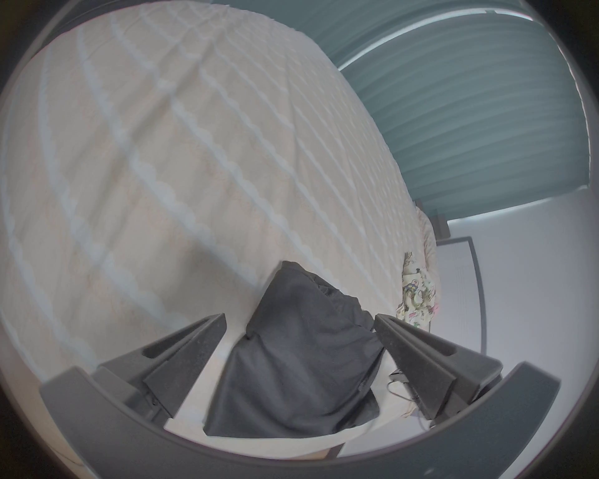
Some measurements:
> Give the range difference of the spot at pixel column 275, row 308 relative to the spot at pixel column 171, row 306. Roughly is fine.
47 millimeters
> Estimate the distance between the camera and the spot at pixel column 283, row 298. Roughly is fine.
163 millimeters
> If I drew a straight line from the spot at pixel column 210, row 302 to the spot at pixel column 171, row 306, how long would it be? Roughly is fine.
35 millimeters
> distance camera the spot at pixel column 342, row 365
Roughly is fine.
210 millimeters
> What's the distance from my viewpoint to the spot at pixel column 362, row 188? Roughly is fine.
407 millimeters
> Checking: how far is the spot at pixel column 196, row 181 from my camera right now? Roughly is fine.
141 millimeters
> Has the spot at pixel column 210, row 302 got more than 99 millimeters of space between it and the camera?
yes
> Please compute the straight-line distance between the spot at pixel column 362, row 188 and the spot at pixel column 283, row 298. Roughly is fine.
366 millimeters
